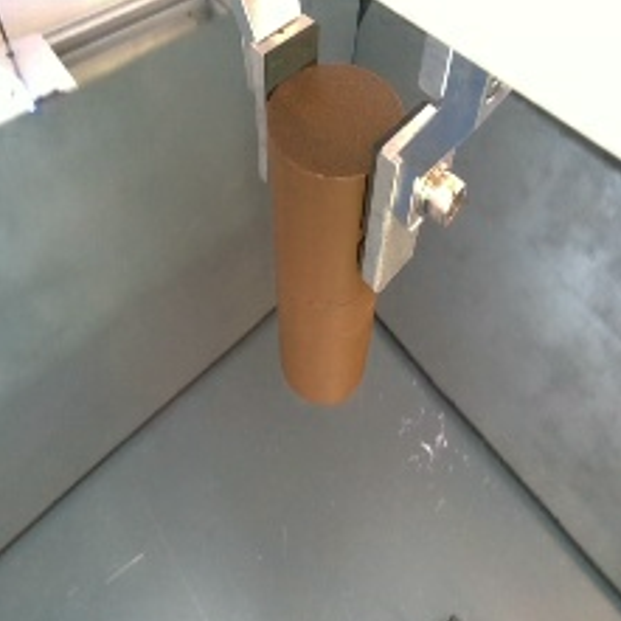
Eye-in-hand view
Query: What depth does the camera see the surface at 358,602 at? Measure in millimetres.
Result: Approx. 341 millimeters
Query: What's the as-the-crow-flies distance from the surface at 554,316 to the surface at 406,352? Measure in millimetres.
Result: Approx. 135 millimeters
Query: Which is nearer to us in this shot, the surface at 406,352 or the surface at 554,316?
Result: The surface at 554,316
